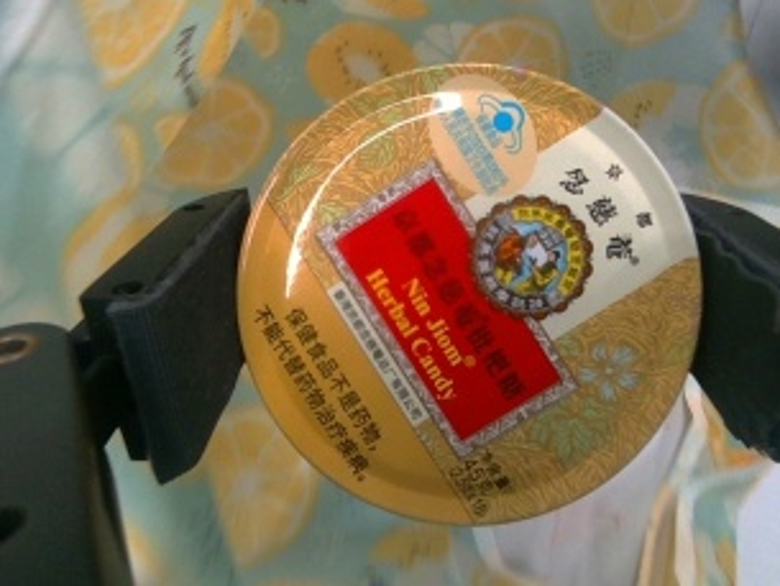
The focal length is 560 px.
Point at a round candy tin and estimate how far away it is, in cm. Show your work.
Pixel: (469, 282)
Endpoints: (239, 294), (699, 294)
Size in the image = 699 - 239 = 460 px
Physical size ≈ 6.4 cm
Distance = focal length × physical size / size in the image = 560 × 6.4 / 460 = 7.8 cm
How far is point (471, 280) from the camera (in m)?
0.08
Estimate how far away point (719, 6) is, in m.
0.20
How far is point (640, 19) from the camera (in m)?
0.22
